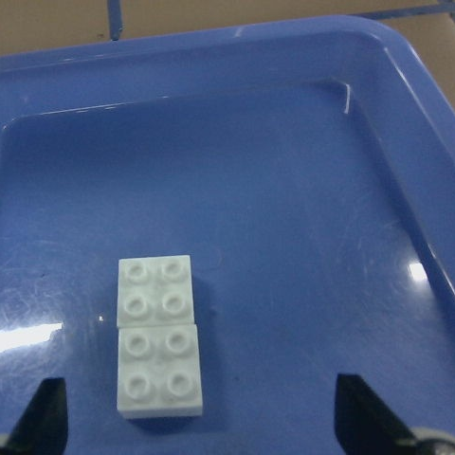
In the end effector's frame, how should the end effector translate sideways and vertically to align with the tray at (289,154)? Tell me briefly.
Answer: Move 5.7 centimeters right and 9.2 centimeters up.
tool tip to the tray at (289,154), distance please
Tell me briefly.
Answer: Estimated at 14.3 centimeters.
